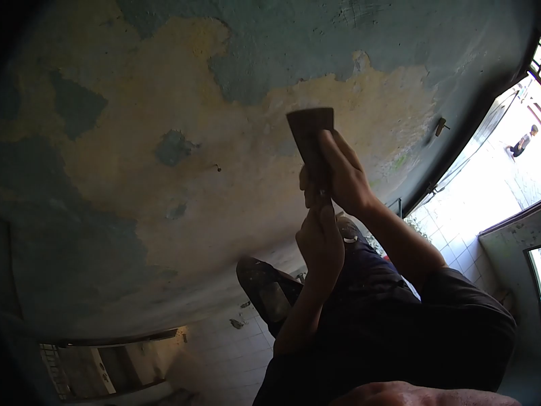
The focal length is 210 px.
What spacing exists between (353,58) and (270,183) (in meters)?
0.281

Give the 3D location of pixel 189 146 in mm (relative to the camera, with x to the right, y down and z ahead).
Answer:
(-108, -73, 251)

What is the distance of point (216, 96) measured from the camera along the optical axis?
208 mm

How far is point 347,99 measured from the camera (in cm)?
29.2

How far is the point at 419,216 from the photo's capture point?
6.080ft

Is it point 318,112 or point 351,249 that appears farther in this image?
point 351,249

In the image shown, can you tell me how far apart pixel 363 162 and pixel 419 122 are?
0.724ft

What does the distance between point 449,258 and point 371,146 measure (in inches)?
82.10

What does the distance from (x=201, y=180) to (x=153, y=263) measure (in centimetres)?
31.6

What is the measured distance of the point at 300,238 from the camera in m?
0.330

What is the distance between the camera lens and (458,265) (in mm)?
1457

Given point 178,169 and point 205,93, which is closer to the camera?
point 205,93

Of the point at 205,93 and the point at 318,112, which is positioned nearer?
the point at 205,93

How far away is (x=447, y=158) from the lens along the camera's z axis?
959 millimetres

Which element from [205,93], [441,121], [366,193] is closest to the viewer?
[205,93]

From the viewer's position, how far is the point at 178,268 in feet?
1.930

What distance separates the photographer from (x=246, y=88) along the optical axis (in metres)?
0.216

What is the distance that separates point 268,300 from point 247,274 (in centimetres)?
13.3

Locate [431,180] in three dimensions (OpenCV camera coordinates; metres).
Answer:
(1.166, -0.169, 1.182)

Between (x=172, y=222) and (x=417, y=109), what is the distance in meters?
0.621

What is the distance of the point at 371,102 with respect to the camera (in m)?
0.316

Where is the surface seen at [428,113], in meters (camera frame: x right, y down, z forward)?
(0.440, -0.259, 0.423)

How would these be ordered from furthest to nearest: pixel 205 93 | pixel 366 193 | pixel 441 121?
1. pixel 441 121
2. pixel 366 193
3. pixel 205 93
